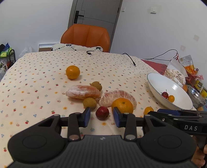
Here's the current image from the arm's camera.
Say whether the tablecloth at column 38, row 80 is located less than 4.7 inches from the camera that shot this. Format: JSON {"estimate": false}
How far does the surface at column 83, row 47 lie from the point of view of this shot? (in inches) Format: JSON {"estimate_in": 31.8}
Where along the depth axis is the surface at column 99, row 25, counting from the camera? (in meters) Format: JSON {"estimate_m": 1.480}
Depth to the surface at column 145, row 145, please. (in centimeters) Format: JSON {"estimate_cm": 4.8}
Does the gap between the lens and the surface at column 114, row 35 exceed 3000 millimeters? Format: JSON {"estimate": false}
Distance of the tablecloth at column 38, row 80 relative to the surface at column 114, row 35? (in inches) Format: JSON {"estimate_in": 70.5}
